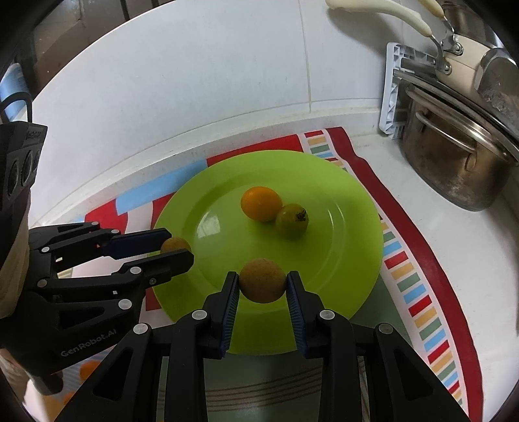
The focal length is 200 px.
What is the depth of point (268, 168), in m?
0.228
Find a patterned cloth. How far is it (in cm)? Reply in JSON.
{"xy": [418, 292], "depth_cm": 12.6}
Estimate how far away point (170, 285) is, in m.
0.152
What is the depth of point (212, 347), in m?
0.064
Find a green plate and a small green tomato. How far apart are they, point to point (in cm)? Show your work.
Green plate: at (350, 260), depth ≈ 14.5 cm
Small green tomato: at (292, 221), depth ≈ 16.1 cm
Difference in the image plane ≈ 5.5 cm
Depth difference = 16.1 − 14.5 = 1.6 cm
Straight-line distance = √(difference in the image plane² + depth difference²) = √(5.5² + 1.6²) = 5.7 cm
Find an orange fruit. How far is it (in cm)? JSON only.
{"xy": [261, 204], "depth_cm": 17.8}
